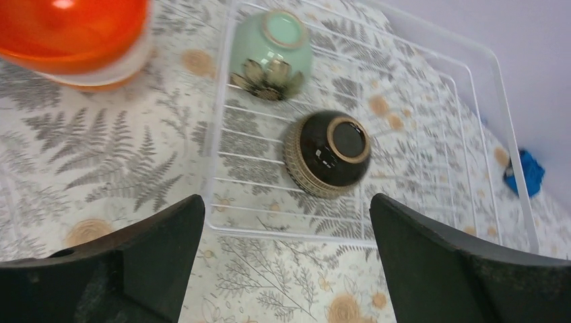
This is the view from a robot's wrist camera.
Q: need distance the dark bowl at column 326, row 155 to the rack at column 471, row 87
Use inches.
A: 16.2 inches
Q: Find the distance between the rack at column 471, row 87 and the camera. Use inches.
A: 21.7 inches
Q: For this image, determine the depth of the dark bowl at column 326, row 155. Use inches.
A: 12.4 inches
